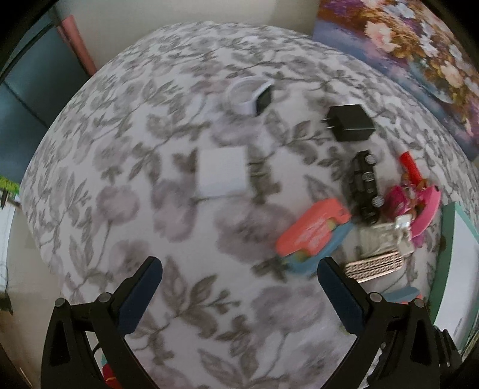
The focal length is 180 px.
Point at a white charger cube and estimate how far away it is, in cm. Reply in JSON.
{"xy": [221, 173], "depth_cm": 15.0}
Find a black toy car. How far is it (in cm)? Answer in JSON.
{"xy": [365, 193], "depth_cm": 14.2}
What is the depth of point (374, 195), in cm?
13.4
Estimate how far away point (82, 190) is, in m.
0.18
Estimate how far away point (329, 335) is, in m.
0.13
